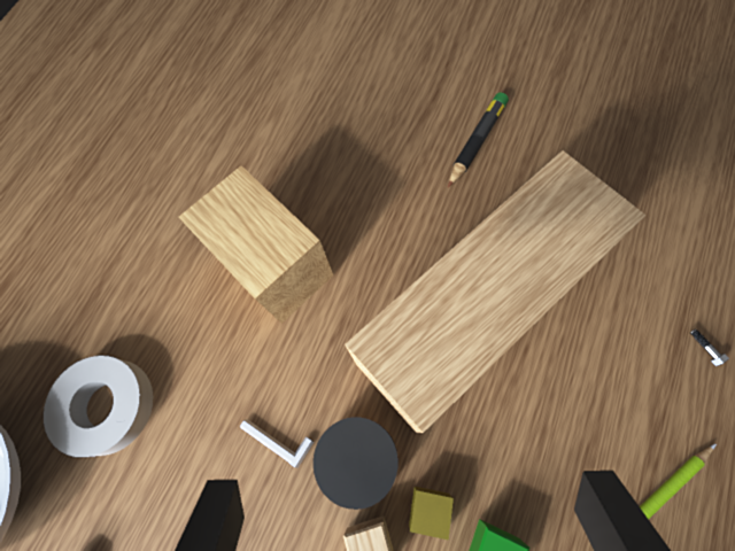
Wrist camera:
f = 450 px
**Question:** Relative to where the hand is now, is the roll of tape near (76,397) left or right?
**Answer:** For the roll of tape near (76,397), it's left.

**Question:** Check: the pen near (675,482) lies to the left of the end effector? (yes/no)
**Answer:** No

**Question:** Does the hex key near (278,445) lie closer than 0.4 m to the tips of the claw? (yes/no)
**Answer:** Yes

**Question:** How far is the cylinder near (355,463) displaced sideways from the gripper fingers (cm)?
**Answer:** Should be 2 cm left.

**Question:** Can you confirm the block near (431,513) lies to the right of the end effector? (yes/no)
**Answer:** Yes

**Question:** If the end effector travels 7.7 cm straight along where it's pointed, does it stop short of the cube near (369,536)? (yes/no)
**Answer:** Yes

